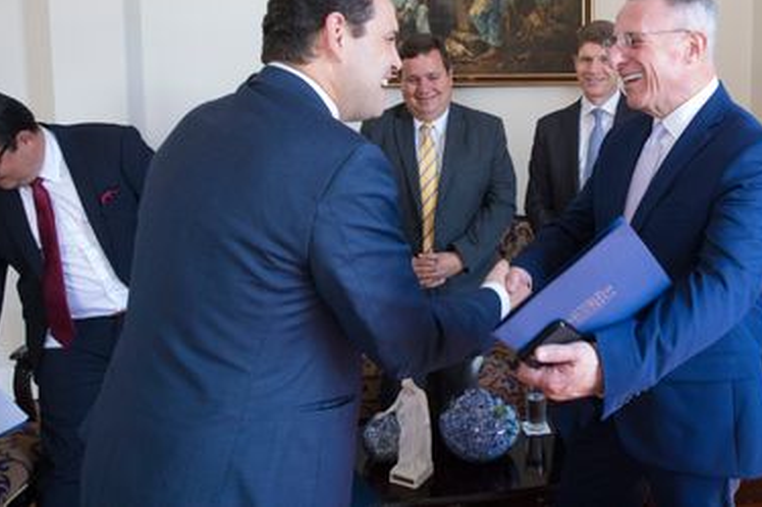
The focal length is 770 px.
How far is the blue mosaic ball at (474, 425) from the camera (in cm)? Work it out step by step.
Opposite edges: (438, 425), (520, 425)
Real size ~ 24.7 cm
Apparent size = 520 - 438 = 82 px
Distance from the camera = focal length * real size / apparent size = 770 * 24.7 / 82 = 231.9 cm
